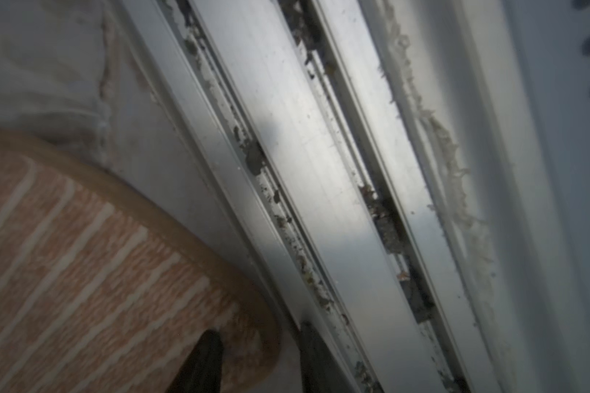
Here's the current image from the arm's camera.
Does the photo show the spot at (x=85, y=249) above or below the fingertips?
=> Above
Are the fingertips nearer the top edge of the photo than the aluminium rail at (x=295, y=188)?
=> No
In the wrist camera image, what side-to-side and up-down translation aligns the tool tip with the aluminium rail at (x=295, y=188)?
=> Right: 0.010 meters, then up: 0.055 meters
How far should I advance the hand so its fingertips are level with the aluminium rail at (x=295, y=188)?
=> 0.009 meters
